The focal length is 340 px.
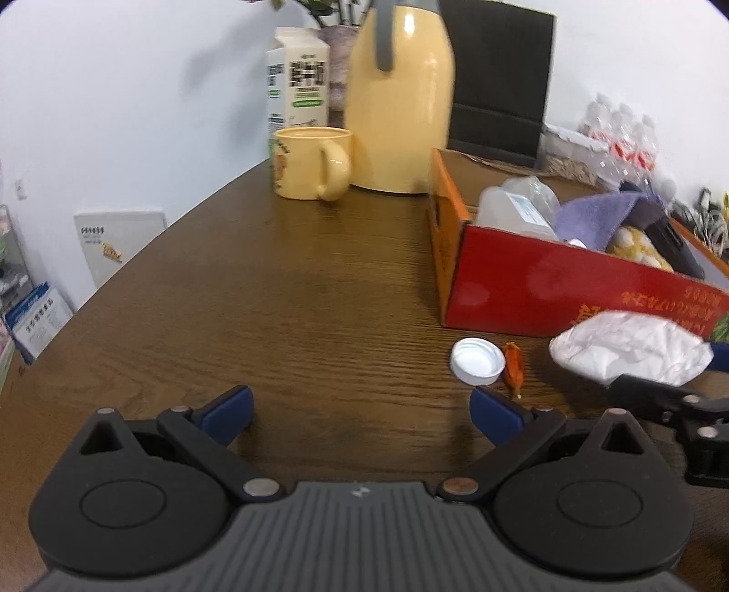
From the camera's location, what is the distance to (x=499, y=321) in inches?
7.91

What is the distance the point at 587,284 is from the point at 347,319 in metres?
0.152

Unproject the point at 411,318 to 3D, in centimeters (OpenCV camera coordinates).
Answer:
(3.1, 0.9, 21.7)

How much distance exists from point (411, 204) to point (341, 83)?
240mm

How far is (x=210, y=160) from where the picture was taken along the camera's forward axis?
26.32 inches

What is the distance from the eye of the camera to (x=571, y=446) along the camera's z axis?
0.244 feet

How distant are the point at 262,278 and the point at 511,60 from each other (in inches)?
19.71

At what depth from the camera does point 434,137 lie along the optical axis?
389 mm

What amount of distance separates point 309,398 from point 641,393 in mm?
163

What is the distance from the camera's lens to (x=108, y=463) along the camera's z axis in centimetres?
5.2

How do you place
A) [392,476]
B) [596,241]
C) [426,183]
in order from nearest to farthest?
[392,476] < [596,241] < [426,183]

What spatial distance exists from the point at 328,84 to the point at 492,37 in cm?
27.5

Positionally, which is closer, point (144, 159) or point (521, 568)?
point (521, 568)

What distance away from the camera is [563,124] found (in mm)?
525

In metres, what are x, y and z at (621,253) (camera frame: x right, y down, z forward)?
(0.247, -0.048, 0.252)

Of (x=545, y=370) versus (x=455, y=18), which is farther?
(x=455, y=18)

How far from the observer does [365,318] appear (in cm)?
21.6

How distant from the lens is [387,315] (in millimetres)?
220

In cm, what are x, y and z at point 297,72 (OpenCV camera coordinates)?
(-9.2, -33.0, 39.6)

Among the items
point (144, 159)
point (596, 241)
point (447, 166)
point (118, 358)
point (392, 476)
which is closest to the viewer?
point (392, 476)

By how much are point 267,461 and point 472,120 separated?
542 millimetres

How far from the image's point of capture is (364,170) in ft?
1.332

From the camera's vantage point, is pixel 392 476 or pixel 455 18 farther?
pixel 455 18
